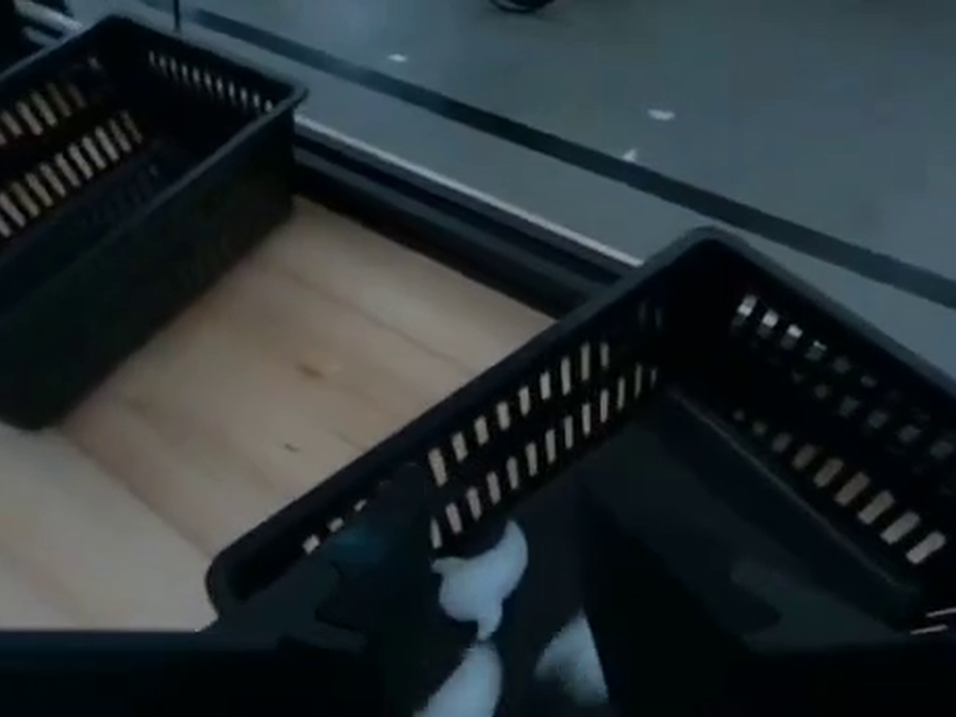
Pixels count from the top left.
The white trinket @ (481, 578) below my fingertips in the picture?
Yes.
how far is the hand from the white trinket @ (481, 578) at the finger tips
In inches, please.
The white trinket @ (481, 578) sits 2.9 inches from the gripper's fingertips.
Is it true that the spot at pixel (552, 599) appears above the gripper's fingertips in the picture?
No.
